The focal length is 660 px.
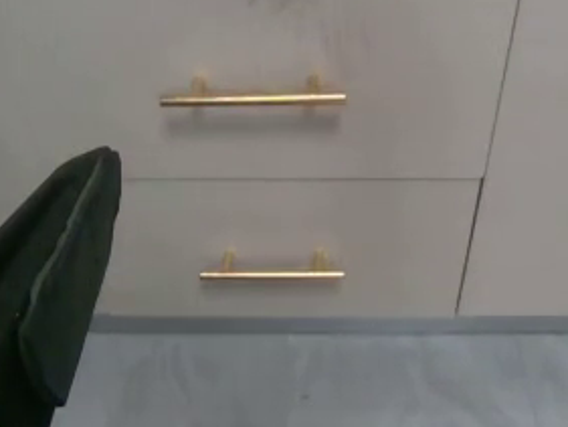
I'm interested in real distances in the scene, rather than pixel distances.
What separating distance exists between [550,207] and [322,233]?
233 mm

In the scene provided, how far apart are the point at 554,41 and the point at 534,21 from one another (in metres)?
0.027

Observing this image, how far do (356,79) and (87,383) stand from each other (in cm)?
48.9

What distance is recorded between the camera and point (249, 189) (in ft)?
2.122

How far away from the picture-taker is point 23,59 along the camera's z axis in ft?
1.779

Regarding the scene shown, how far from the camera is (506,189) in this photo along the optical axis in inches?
24.75

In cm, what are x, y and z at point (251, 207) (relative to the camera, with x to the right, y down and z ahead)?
(-3.1, -0.7, 66.5)

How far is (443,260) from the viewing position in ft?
2.347

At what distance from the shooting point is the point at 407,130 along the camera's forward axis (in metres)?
0.578

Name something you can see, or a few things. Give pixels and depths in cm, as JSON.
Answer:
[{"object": "bottom drawer handle", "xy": [271, 272], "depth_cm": 74.6}]

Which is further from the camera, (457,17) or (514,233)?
(514,233)

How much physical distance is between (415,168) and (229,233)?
0.683ft

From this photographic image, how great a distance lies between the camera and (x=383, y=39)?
51.0 cm

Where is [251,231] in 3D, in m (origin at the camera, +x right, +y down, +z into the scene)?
(-0.032, 0.018, 0.694)

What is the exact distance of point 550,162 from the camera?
59.8 cm

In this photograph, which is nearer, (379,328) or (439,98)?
(439,98)

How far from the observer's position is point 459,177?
61.8 centimetres
